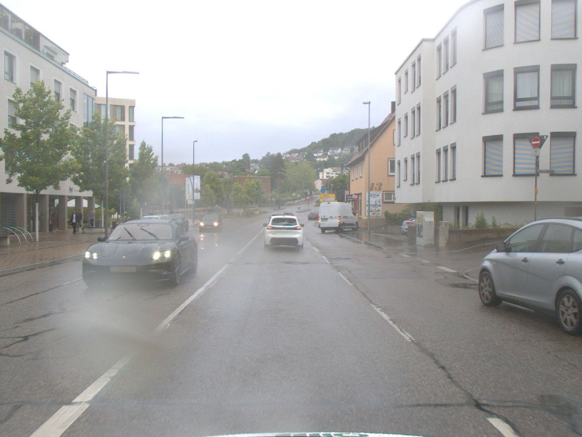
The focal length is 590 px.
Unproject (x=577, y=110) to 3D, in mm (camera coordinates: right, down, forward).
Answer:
(12403, -4460, 25440)

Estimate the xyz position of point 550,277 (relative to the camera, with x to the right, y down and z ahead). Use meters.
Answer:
(3.82, 0.83, 8.66)

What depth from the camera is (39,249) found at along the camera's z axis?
28.4 metres

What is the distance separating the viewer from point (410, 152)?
125 feet

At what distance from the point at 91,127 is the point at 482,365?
46082 millimetres

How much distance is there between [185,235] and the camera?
1311cm

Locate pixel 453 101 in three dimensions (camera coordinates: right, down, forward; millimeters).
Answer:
(8505, -5858, 30768)

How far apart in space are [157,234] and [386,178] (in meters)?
46.6

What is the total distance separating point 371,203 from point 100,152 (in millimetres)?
25759

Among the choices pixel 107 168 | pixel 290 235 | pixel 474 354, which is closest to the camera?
pixel 474 354

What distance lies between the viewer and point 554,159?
84.5 ft

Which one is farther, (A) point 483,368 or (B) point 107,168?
(B) point 107,168

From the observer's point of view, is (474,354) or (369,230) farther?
(369,230)

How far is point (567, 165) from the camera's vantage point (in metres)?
25.7

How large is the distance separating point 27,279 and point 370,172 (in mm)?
45590

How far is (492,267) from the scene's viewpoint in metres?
10.3

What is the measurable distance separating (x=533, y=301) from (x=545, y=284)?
1.09ft

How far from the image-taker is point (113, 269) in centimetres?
1247

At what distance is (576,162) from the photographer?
25544 millimetres

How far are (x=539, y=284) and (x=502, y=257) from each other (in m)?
1.24

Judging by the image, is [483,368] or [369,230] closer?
[483,368]

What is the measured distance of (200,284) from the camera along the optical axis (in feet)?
42.5

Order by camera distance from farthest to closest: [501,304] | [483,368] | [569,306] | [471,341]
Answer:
[501,304]
[569,306]
[471,341]
[483,368]
